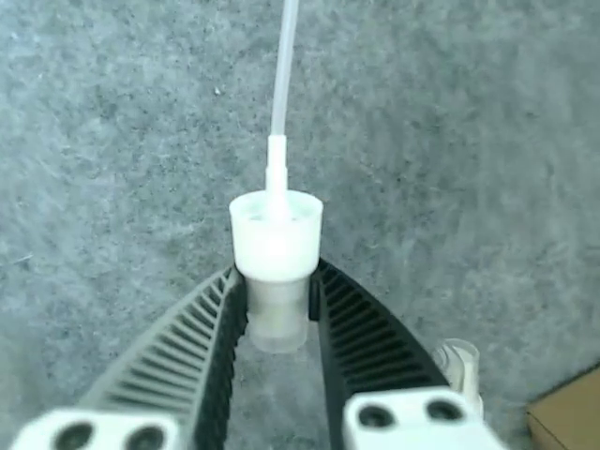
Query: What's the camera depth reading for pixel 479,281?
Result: Around 16.8 cm.
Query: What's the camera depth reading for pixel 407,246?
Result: Around 16.0 cm.
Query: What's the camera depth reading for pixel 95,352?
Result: Around 16.0 cm.
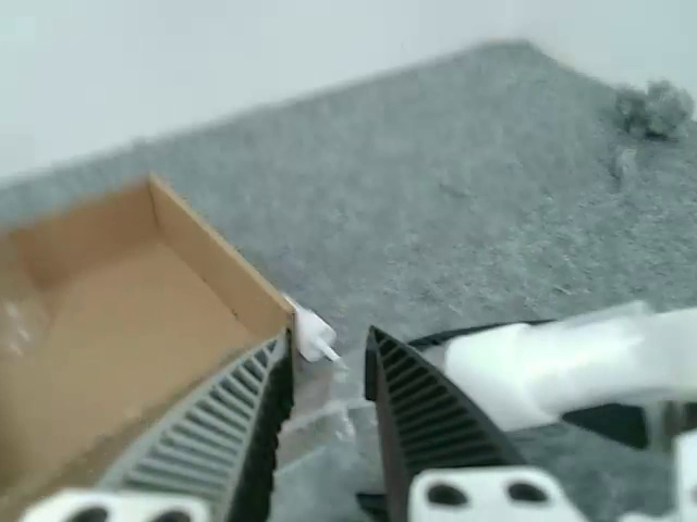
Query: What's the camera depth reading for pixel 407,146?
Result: Around 56.3 cm.
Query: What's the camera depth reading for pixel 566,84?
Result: Around 67.2 cm.
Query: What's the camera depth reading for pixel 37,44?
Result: Around 43.6 cm.
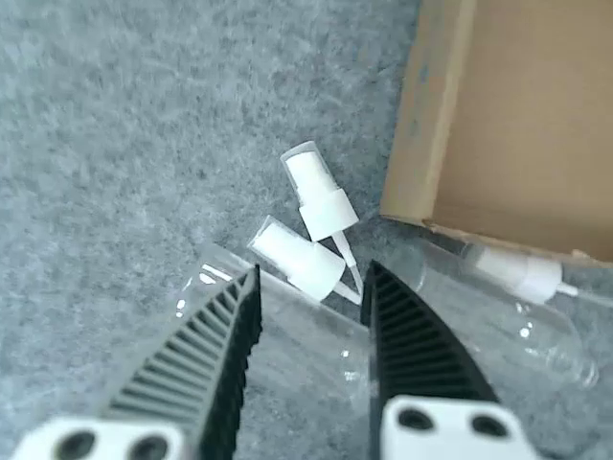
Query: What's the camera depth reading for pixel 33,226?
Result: Around 19.2 cm.
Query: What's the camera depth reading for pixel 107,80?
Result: Around 19.2 cm.
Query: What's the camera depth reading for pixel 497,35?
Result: Around 20.5 cm.
